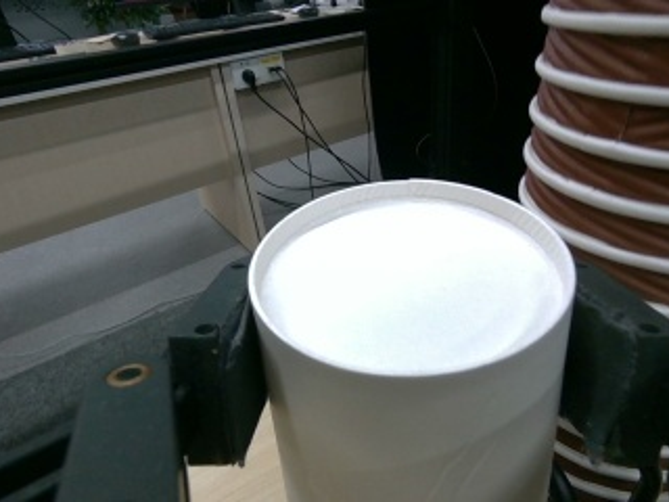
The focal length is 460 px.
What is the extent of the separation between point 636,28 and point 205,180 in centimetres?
145.1

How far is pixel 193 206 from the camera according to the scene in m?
2.085

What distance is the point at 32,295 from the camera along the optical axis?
1635 millimetres

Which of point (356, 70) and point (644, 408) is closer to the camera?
point (644, 408)

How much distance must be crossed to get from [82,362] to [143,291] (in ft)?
1.025

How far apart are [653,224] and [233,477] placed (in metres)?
0.264

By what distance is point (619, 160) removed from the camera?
0.105 meters

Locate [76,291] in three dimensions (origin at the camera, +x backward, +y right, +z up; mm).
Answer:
(-1633, -890, -142)

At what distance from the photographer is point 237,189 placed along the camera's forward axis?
1523mm

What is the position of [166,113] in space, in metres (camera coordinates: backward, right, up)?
(-1.299, -0.466, 0.382)

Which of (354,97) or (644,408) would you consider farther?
(354,97)

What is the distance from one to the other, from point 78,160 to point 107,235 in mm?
783

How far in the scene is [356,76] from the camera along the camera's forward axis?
152.9 centimetres

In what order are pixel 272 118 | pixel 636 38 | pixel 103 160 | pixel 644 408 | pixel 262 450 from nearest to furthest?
1. pixel 644 408
2. pixel 636 38
3. pixel 262 450
4. pixel 103 160
5. pixel 272 118

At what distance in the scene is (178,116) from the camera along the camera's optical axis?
1.320 meters

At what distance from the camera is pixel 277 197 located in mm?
1924

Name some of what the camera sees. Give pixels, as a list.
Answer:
- topmost white cup (410, 283)

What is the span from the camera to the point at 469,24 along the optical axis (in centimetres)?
105.4
